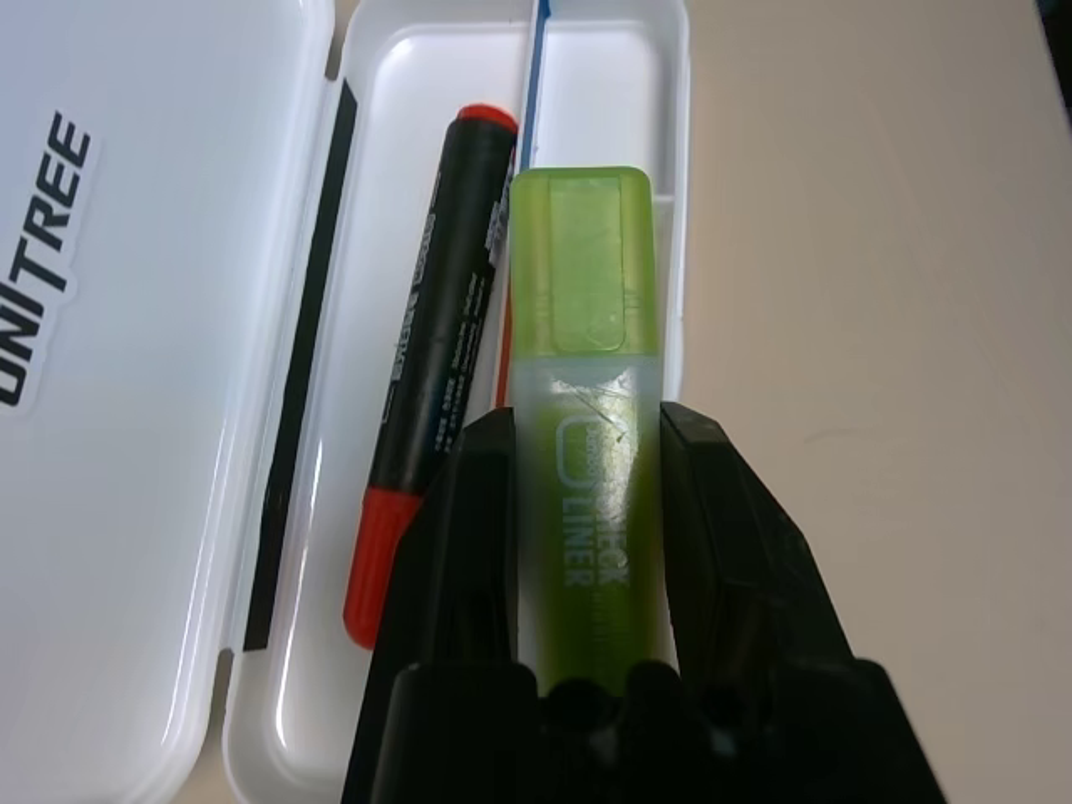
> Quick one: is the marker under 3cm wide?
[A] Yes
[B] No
[A] Yes
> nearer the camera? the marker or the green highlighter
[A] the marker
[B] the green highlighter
[B] the green highlighter
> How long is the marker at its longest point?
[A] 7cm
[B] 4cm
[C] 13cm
[C] 13cm
